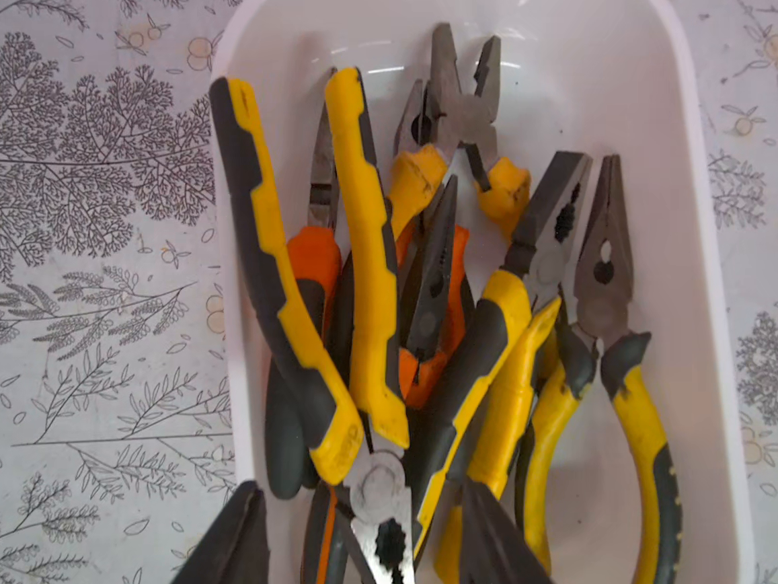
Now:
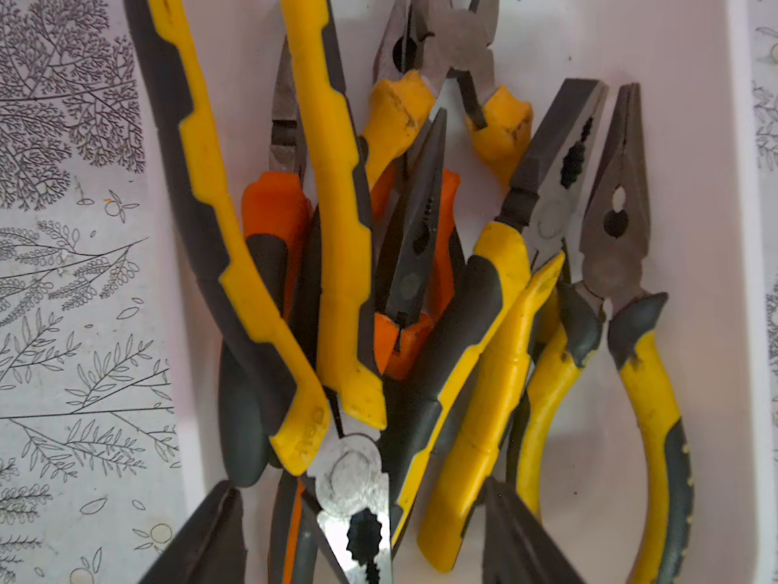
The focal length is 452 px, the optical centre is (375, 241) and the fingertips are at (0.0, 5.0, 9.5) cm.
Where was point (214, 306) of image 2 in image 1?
[271, 337]
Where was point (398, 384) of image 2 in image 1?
[417, 412]
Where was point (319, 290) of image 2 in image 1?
[351, 327]
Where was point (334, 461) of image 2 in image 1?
[365, 473]
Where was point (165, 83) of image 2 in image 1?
[240, 160]
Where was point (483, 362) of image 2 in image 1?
[492, 392]
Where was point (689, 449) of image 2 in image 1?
[676, 471]
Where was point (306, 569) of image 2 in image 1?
[337, 577]
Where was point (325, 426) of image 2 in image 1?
[358, 441]
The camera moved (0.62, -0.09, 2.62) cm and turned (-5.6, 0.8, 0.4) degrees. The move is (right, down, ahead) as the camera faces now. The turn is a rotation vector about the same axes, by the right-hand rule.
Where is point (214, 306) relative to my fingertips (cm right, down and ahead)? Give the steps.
Same point in image 1: (271, 337)
Lens distortion: small
Corrected for the turn = (271, 337) rotated by (5.6, -0.8, -0.4) degrees = (267, 293)
Parallax in x = 267 - 214 = 53 px
Pixels from centre = 267 - 375 = -108 px
Depth = (focal length * move right - pixels from centre * move ahead) / parallax = (452 * 0.62 - (-108) * 2.62) / 53 = (280.24 - (-282.96)) / 53 = 563.2 / 53 = 10.6 cm
Right of the camera = (x - centre x) * depth / focal length = (214 - 375) * 10.6 / 452 = -3.8 cm
Down from the camera = (y - centre y) * depth / focal length = (306 - 241) * 10.6 / 452 = 1.5 cm
From the fingertips = (right, down, depth) - fingertips = (-3.8, 1.5, 10.6) - (0.0, 5.0, 9.5) = (-3.8, -3.5, 1.1) cm
Between the fingers? no
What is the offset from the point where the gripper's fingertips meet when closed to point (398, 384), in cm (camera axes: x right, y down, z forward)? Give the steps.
Same point in image 1: (417, 412)
Lens distortion: small, but non-square pixels can throw off triangulation
Depth by eye ~ 15.1 cm
Right of the camera ~ 0.8 cm
Down from the camera ~ 4.4 cm
From the fingertips = (right, down, depth) - fingertips = (0.8, 4.4, 15.1) - (0.0, 5.0, 9.5) = (0.8, -0.6, 5.6) cm
Between the fingers? no
